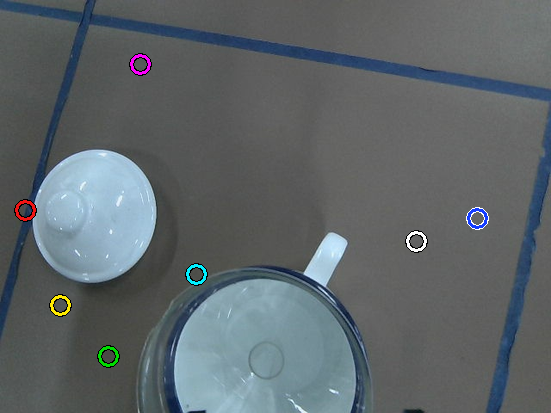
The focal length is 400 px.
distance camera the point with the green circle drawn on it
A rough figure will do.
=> 35cm
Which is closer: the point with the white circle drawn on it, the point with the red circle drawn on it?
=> The point with the white circle drawn on it
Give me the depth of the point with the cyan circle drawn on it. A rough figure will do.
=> 34cm
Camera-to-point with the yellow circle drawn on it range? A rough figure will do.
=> 36cm
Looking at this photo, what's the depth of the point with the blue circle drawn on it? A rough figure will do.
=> 32cm
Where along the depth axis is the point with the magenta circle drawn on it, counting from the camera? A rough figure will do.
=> 38cm
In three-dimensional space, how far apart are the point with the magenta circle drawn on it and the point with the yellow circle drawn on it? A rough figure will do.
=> 23cm
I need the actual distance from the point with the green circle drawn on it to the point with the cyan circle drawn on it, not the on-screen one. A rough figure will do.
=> 10cm
